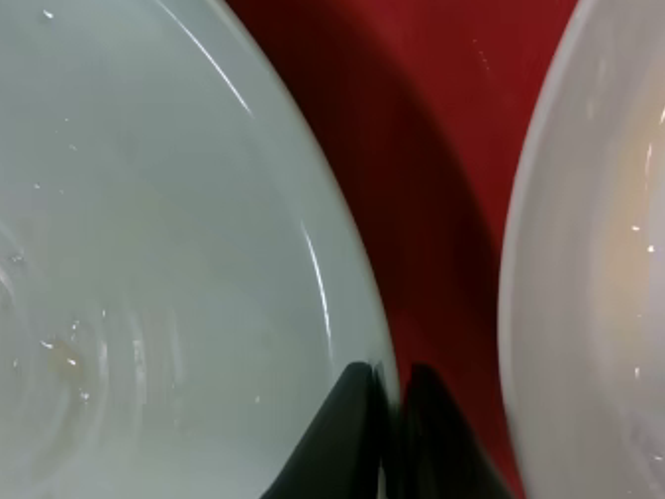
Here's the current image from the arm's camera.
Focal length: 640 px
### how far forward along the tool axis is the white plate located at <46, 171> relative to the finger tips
0.02 m

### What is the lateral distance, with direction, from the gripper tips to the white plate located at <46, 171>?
left by 0.06 m

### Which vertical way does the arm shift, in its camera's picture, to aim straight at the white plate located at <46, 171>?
up

